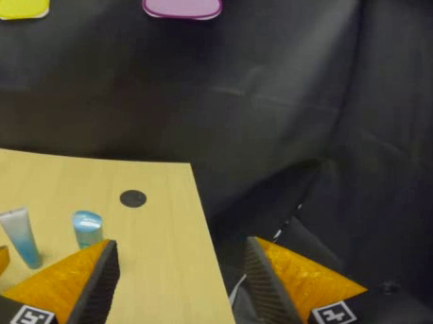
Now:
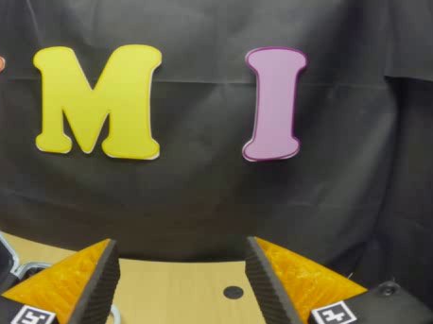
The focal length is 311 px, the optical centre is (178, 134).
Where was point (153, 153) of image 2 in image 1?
[43, 9]
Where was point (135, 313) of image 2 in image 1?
[5, 202]
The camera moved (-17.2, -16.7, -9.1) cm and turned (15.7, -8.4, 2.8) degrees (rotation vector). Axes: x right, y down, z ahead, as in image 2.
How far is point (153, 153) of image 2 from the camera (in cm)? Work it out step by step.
In image 1: (43, 9)
Lens distortion: too large to triangulate
Depth by eye ≈ 81.5 cm
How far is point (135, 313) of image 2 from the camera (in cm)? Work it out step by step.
In image 1: (5, 202)
Lens distortion: too large to triangulate
Depth by eye ≈ 65.7 cm
